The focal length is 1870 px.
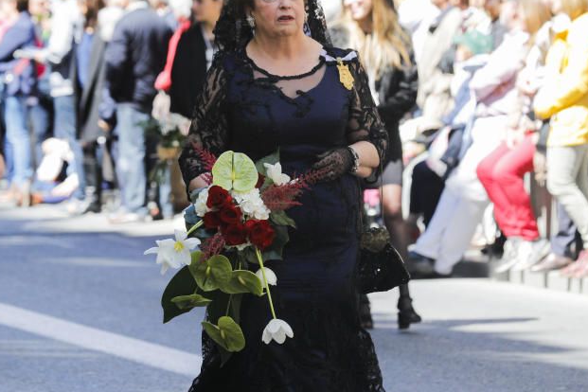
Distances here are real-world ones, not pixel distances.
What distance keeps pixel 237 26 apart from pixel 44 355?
3772 millimetres

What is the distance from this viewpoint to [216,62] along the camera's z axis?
6.55 m

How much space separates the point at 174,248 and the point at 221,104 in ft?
2.15

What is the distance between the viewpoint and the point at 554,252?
1312 cm

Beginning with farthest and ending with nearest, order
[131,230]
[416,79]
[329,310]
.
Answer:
[131,230]
[416,79]
[329,310]

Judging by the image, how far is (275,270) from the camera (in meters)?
6.32

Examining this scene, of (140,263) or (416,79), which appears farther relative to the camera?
(140,263)

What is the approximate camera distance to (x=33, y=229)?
56.1ft

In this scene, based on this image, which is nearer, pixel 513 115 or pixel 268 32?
pixel 268 32

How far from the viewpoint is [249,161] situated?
609cm

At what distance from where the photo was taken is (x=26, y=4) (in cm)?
1990

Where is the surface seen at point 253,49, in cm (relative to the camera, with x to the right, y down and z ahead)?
(-14, -51, 654)

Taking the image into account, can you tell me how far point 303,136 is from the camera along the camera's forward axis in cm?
644

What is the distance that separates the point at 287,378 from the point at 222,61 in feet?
3.73

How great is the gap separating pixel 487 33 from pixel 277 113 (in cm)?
780

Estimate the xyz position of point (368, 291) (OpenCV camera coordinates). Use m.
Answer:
(0.27, 0.35, 6.82)

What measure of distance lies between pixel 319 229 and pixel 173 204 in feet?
38.5

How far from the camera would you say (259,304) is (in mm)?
6261

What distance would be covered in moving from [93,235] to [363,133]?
10.1m

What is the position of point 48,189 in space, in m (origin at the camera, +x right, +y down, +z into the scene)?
(-2.59, -0.07, 19.76)

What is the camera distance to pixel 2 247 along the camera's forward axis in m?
15.5

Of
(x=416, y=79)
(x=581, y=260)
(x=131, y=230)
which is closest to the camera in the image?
(x=416, y=79)

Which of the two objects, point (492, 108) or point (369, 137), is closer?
point (369, 137)
